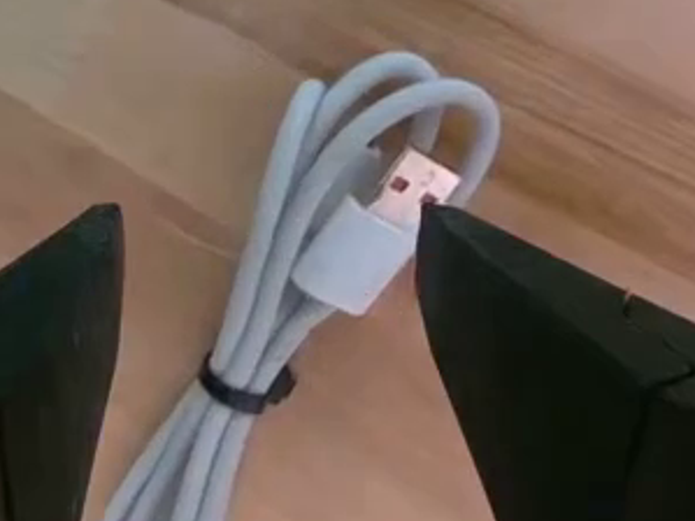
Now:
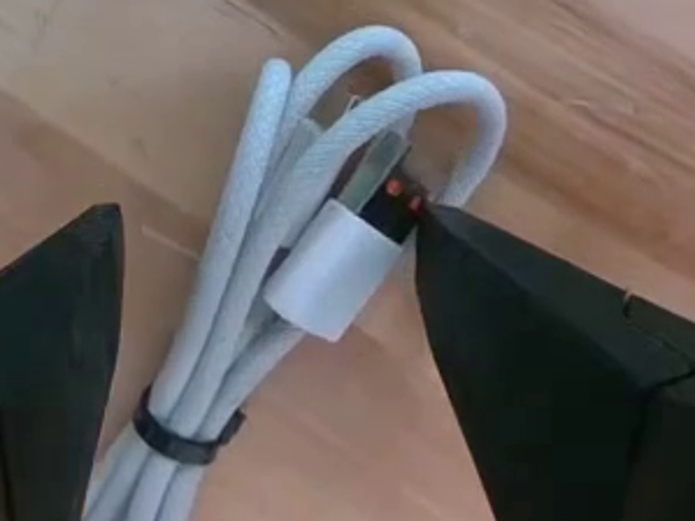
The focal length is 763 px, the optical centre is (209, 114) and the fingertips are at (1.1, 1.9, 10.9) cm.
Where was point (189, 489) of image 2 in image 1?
[241, 434]
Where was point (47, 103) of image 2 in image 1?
[88, 129]
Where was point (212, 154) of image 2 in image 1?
[228, 165]
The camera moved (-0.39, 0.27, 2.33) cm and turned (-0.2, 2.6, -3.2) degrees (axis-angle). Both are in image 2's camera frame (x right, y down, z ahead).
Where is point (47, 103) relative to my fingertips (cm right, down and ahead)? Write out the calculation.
Match in image 1: (88, 129)
Lens distortion: small
With the camera's turn undone = (88, 129) rotated by (0.2, -2.6, 3.2) degrees = (52, 119)
Shift in y = 119 - 103 = 16 px
Pixels from centre = 119 - 114 = 5 px
Depth = (focal length · move down - pixels from centre · move ahead) / shift = (763 · 0.27 - 5 · 2.33) / 16 = (206.01 - 11.65) / 16 = 194.36 / 16 = 12.1 cm
Right of the camera = (x - centre x) · depth / focal length = (47 - 209) · 12.1 / 763 = -2.6 cm
Down from the camera = (y - centre y) · depth / focal length = (103 - 114) · 12.1 / 763 = -0.2 cm
Offset = (right, down, depth) - fingertips = (-2.6, -0.2, 12.1) - (1.1, 1.9, 10.9) = (-3.7, -2.1, 1.2) cm
Between the fingers? no
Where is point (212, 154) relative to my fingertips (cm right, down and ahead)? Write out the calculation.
Match in image 1: (228, 165)
Lens distortion: small
With the camera's turn undone = (228, 165) rotated by (0.2, -2.6, 3.2) degrees = (191, 162)
Shift in x = 191 - 212 = -21 px
Pixels from centre = 191 - 209 = -18 px
Depth = (focal length · move right - pixels from centre · move ahead) / shift = (763 · (-0.39) - (-18) · 2.33) / (-21) = (-297.57 - (-41.94)) / (-21) = -255.63 / (-21) = 12.2 cm
Right of the camera = (x - centre x) · depth / focal length = (212 - 209) · 12.2 / 763 = 0.0 cm
Down from the camera = (y - centre y) · depth / focal length = (154 - 114) · 12.2 / 763 = 0.6 cm
Offset = (right, down, depth) - fingertips = (0.0, 0.6, 12.2) - (1.1, 1.9, 10.9) = (-1.1, -1.3, 1.3) cm
Between the fingers? no
